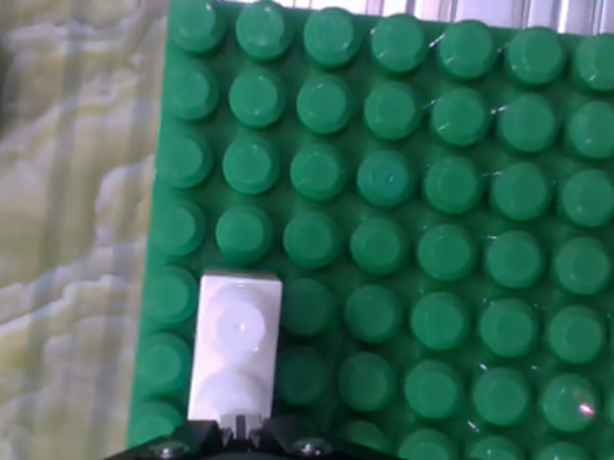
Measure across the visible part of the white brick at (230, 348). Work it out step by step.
Real span ≈ 3.2 cm
Opposite edges: (193, 345), (276, 353)
Span in pixels = √((276 - 193)² + (353 - 345)²) = 83 px
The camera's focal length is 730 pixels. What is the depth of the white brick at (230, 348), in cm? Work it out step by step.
Depth = focal length · real span / span in pixels = 730 · 3.2 / 83 = 28.1 cm
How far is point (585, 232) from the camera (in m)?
0.35
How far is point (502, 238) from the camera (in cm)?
34.4
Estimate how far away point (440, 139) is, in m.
0.34
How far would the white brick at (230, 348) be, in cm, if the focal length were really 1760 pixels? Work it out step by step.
Depth = focal length · real span / span in pixels = 1760 · 3.2 / 83 = 67.9 cm
